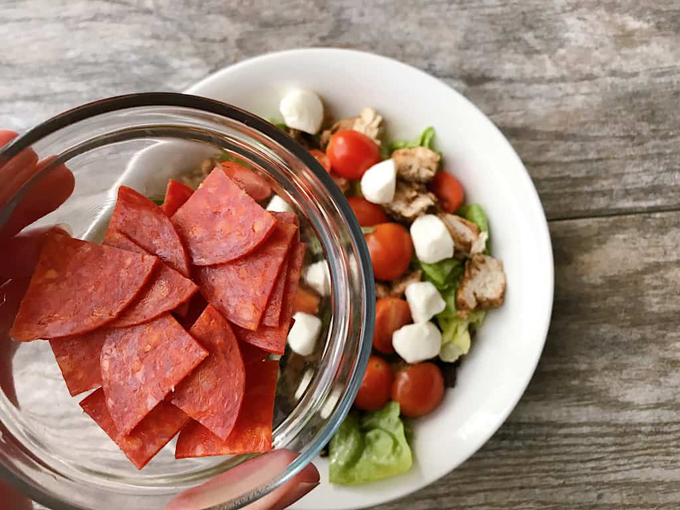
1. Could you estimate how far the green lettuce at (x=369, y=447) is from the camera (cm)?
43.7
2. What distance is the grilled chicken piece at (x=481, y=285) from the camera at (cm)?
44.3
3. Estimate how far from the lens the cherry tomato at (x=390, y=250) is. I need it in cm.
44.7
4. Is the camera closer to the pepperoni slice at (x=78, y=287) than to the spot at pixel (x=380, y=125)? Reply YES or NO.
YES.
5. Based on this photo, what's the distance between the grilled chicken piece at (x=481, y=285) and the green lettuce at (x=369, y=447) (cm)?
9.2
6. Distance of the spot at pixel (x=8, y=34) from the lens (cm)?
46.5
